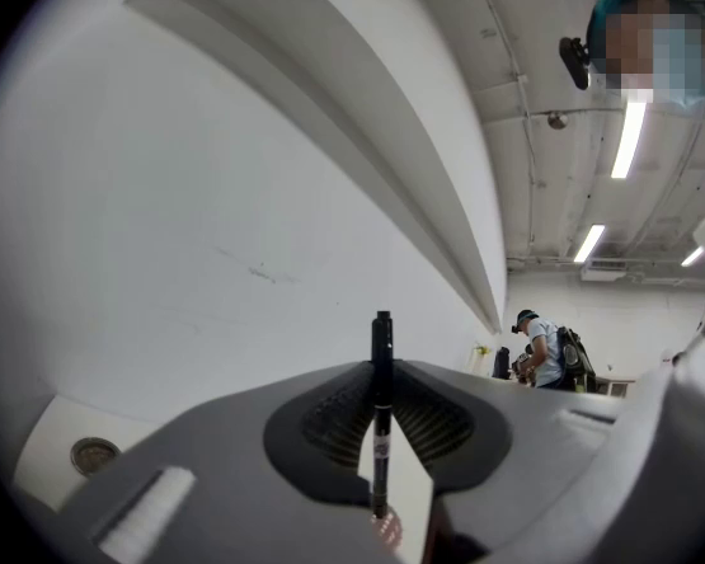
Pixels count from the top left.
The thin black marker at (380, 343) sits 10.9 cm from the camera.
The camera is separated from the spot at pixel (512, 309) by 321.5 cm.
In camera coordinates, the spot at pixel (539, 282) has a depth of 299.3 cm.
